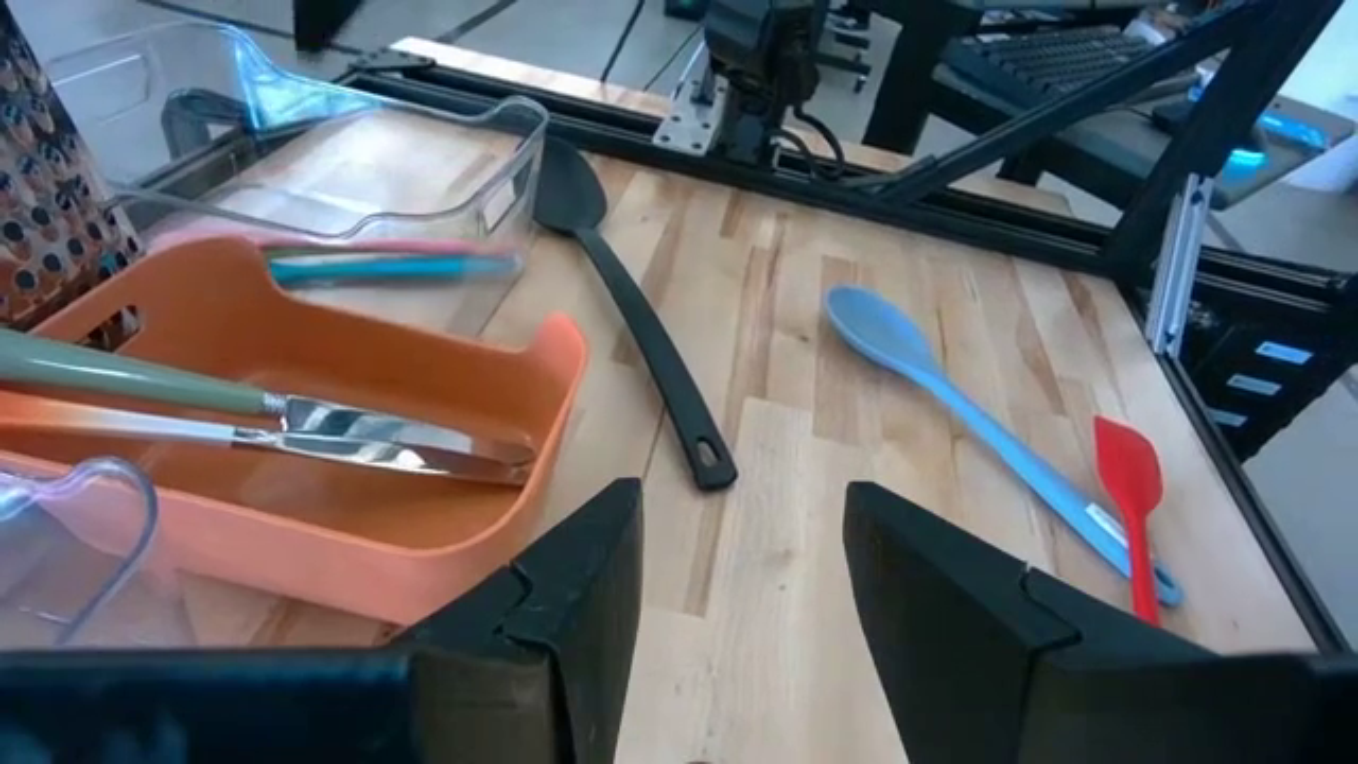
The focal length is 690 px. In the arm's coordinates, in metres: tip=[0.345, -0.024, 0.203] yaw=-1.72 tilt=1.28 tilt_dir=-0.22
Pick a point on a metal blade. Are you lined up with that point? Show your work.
Metal blade: pixel (363, 433)
Spot straight below the gripper: below the image
Offset right in the image ≈ -0.124 m
Offset up in the image ≈ 0.150 m
Image right, in the arm's axes = (cos(yaw), sin(yaw)) = (cos(-1.72), sin(-1.72)) = (-0.149, -0.989)
Image up, in the arm's axes = (-sin(yaw), cos(yaw)) = (0.989, -0.149)
Move = offset right × image right + offset up × image up = -0.124 × (-0.149, -0.989) + 0.150 × (0.989, -0.149) = (0.167, 0.100) m
New position = tip + move = (0.345, -0.024) + (0.167, 0.100) = (0.512, 0.076) m
Length of the move = √(0.167² + 0.100²) = 0.195 m
Lined up (within 0.02 m)? 0.195 ≥ 0.02, so no
